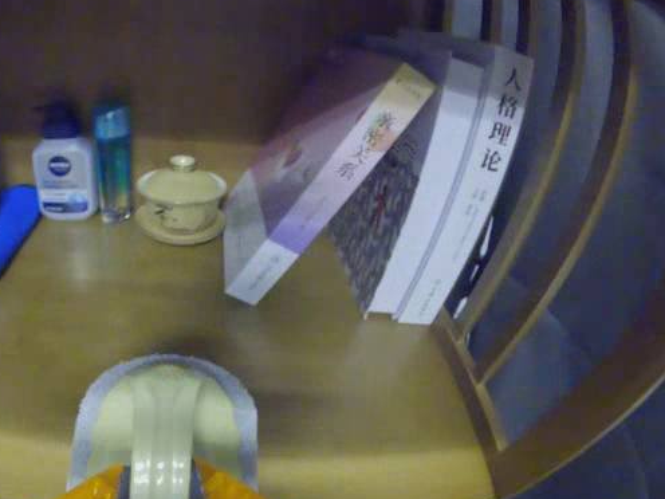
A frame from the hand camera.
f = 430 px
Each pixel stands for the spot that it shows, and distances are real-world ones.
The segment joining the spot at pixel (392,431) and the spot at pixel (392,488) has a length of 4.8 centimetres.
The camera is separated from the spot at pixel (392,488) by 22.7 centimetres.
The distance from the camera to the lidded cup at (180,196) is 35.3 centimetres.
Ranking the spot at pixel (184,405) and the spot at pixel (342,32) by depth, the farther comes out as the spot at pixel (342,32).
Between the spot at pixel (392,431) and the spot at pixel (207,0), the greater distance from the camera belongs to the spot at pixel (207,0).
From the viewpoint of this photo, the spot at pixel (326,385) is 28.7 centimetres away.
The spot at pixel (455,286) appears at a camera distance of 37.0 centimetres.
